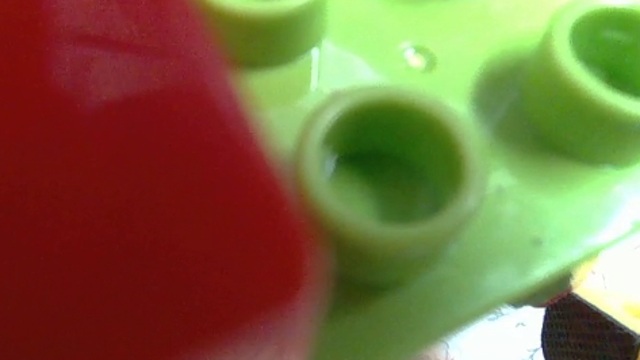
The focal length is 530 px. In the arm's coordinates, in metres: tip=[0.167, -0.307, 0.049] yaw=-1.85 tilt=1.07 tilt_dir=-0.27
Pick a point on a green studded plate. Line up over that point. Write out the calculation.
Green studded plate: at (494, 65)
Going straight down, the gripper lands at: (294, 356)
Error right in the picture ≈ 0.022 m
Error up in the picture ≈ 0.010 m
Picture right, in the arm's axes = (cos(yaw), sin(yaw)) = (cos(-1.85), sin(-1.85)) = (-0.276, -0.961)
Picture up, in the arm's axes = (-sin(yaw), cos(yaw)) = (0.961, -0.276)
Move = error right × picture right + error up × picture up = 0.022 × (-0.276, -0.961) + 0.010 × (0.961, -0.276) = (0.004, -0.024) m
Target = tip + move = (0.167, -0.307) + (0.004, -0.024) = (0.171, -0.331) m
Distance to move = √(0.004² + (-0.024)²) = 0.024 m
Lined up to begin with (within 0.02 m)? 0.024 ≥ 0.02, so no
